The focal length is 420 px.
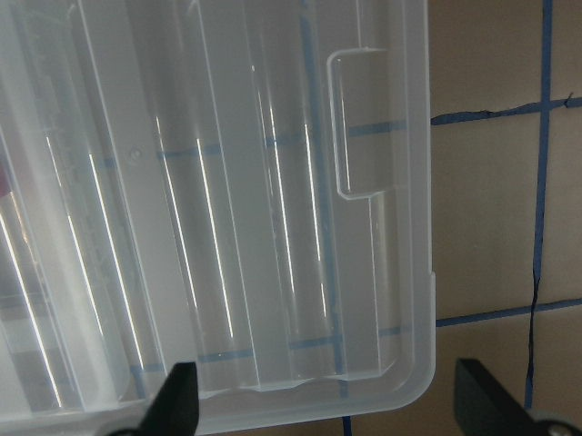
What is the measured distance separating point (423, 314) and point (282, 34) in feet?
0.926

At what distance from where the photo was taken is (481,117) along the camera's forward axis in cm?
43.7

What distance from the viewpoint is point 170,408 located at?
115 mm

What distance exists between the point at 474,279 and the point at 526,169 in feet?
0.447

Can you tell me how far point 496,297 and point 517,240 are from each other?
0.241ft

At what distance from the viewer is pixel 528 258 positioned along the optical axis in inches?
19.21

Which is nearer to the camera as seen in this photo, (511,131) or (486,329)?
(511,131)

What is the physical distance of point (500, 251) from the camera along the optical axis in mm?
482

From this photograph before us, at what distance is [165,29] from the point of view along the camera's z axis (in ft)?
1.275

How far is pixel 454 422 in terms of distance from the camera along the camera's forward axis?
54.5 centimetres

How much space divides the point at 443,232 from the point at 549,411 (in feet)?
1.010

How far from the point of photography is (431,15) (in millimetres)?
405

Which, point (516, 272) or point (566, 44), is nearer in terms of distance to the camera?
point (566, 44)

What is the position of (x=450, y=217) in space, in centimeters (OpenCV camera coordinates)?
(17.1, 0.3, 46.6)

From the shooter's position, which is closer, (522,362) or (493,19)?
(493,19)

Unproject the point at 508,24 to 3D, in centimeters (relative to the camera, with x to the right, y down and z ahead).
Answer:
(20.9, -18.9, 41.3)

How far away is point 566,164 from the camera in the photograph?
45.9 cm
